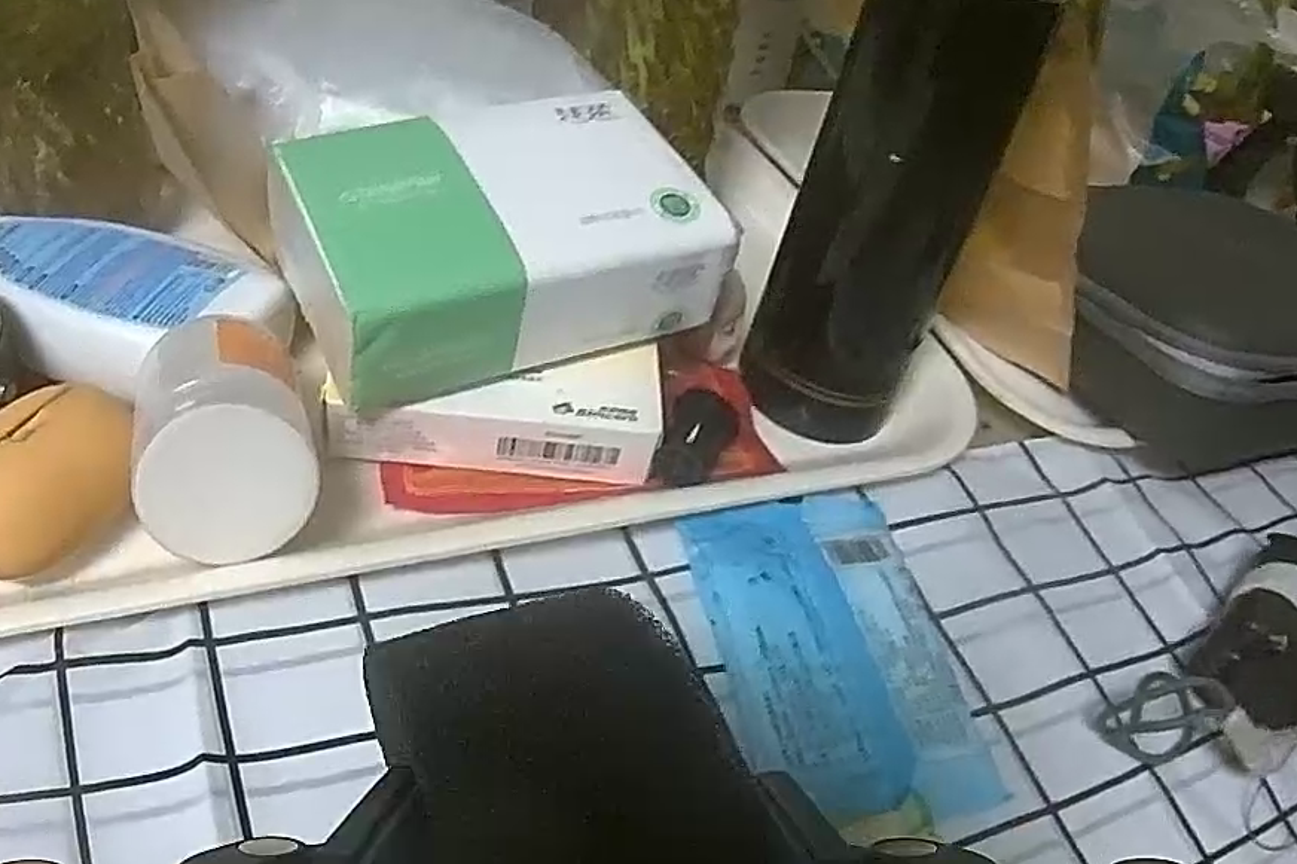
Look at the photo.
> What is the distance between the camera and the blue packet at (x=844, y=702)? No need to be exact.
~323 millimeters
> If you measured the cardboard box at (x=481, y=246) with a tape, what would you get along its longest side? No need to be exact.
~137 millimeters
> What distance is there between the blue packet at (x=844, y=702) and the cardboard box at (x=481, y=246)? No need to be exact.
~175 millimeters
